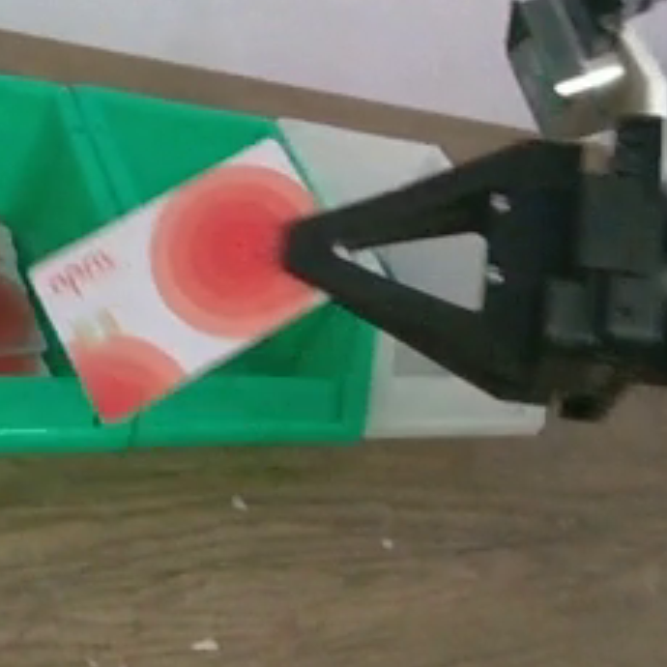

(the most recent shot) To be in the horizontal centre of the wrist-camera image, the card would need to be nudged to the right.
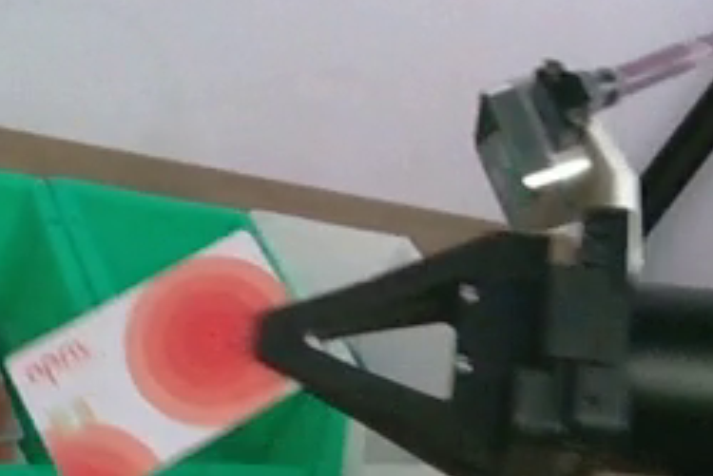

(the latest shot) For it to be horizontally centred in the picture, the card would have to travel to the right.
